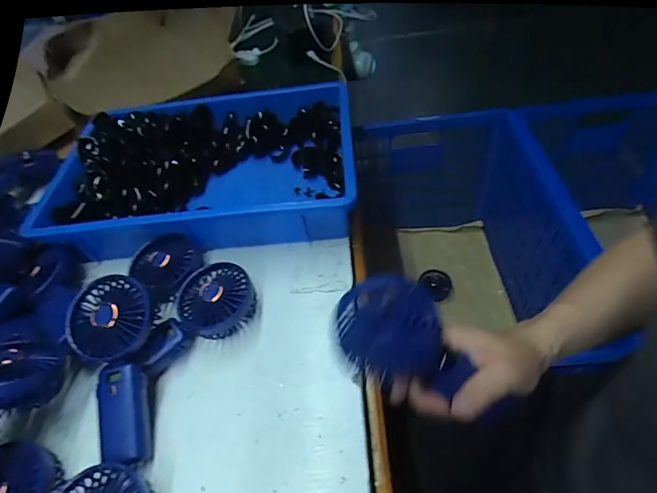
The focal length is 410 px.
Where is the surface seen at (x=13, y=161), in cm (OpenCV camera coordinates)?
(-53.3, -14.4, 69.1)

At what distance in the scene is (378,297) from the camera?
12.75 inches

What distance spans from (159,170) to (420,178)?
32.33 inches

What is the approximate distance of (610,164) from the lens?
132.8 cm

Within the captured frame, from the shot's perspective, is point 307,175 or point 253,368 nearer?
point 253,368

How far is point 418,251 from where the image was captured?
143.5cm

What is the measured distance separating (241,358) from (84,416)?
0.17m

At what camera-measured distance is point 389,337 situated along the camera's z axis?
308mm

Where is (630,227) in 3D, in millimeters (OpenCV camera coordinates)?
(950, -61, 1287)

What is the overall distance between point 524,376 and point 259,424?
250 mm

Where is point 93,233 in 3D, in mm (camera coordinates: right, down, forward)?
(-304, -17, 529)

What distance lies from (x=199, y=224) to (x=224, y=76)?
465mm

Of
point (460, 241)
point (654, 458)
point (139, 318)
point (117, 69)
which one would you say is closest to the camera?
point (654, 458)

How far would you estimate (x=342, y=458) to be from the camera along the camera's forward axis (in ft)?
1.23

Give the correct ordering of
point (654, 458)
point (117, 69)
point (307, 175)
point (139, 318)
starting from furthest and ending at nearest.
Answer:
point (117, 69) → point (307, 175) → point (139, 318) → point (654, 458)

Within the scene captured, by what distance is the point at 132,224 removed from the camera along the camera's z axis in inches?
20.30

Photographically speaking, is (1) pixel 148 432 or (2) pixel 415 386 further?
(1) pixel 148 432

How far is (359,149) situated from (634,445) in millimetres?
947

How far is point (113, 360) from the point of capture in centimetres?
41.3

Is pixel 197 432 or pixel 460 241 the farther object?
pixel 460 241

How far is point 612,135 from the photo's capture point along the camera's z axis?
123.0 cm

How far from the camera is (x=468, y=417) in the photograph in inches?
13.72

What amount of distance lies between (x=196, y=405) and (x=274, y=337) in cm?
10.6
